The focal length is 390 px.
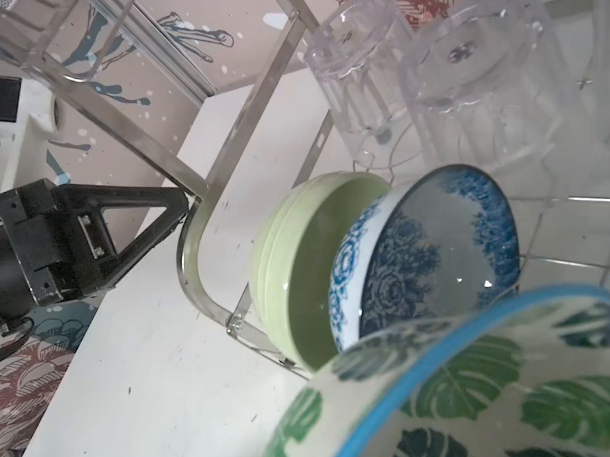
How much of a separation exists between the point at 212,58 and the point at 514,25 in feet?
2.060

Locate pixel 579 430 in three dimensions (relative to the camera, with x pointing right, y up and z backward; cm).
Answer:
(7.6, -5.4, -11.6)

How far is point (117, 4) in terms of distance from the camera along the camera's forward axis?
0.665m

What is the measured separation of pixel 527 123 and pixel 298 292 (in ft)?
0.438

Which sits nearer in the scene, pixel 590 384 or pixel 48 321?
pixel 590 384

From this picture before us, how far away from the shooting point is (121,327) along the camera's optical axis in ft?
1.819

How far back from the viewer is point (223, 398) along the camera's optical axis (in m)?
0.373

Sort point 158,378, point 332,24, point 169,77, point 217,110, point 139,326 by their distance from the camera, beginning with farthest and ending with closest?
point 169,77 > point 217,110 > point 139,326 > point 158,378 > point 332,24

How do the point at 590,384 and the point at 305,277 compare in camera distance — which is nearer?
the point at 590,384

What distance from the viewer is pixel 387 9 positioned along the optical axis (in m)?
0.272

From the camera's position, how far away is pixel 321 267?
20.1cm

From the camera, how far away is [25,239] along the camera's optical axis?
201mm

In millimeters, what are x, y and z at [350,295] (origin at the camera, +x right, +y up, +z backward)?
(18, -27, -167)

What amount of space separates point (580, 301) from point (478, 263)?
0.477ft

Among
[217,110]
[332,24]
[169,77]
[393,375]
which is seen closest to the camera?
[393,375]

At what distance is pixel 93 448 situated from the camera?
0.457m

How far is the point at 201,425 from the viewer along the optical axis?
373 millimetres

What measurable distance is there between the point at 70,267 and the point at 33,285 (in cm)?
2.6

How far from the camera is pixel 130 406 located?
45.5 centimetres

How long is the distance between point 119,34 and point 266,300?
2.256 feet

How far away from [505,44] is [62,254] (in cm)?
24.9

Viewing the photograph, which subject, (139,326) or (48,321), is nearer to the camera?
(139,326)

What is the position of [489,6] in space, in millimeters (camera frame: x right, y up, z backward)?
(86, 98, -207)
